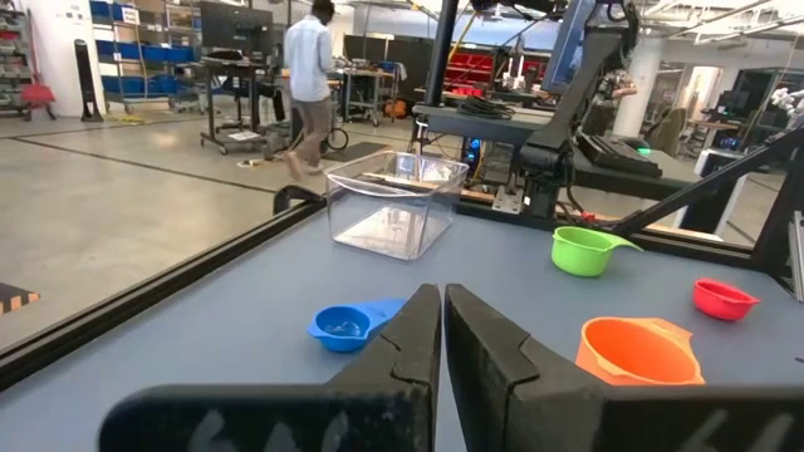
Q: In the wrist camera's image, what's the vertical gap between the orange cup near 635,350 and the gripper's pointing direction?
A: 6.1 inches down.
Q: How far do I shift left or right to line up with the orange cup near 635,350?
A: 7.1 inches to the right.
Q: How far in the gripper's pointing direction does the orange cup near 635,350 lie beyond the fingertips?
A: 7.4 inches.
